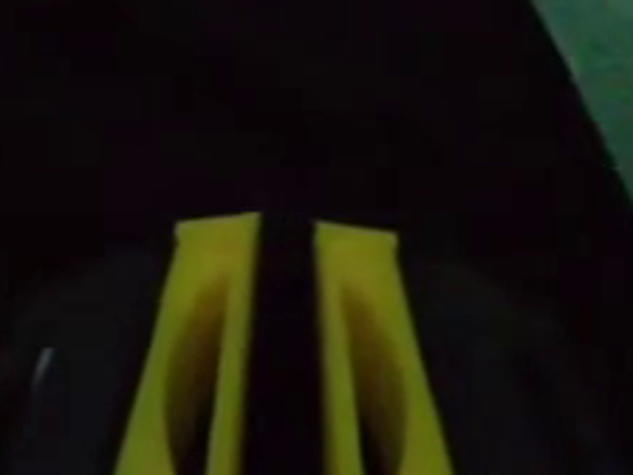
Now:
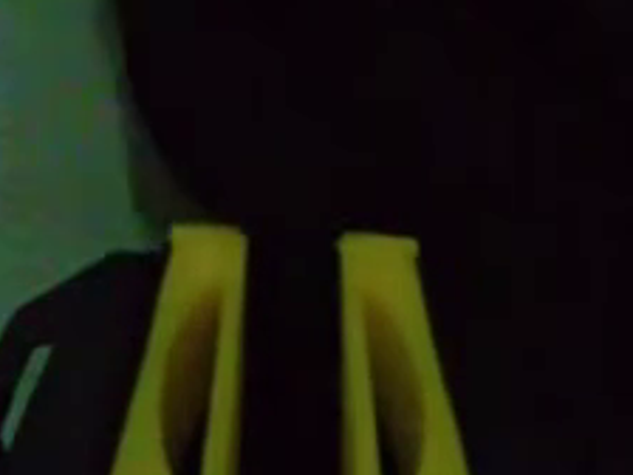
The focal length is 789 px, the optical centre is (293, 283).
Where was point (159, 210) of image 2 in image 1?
hidden
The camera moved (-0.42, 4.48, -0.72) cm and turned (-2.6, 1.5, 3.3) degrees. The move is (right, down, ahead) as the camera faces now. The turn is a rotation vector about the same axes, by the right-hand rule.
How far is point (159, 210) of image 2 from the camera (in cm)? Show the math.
Same point in image 1: hidden, so can't triangulate
Depth ~ 38.7 cm
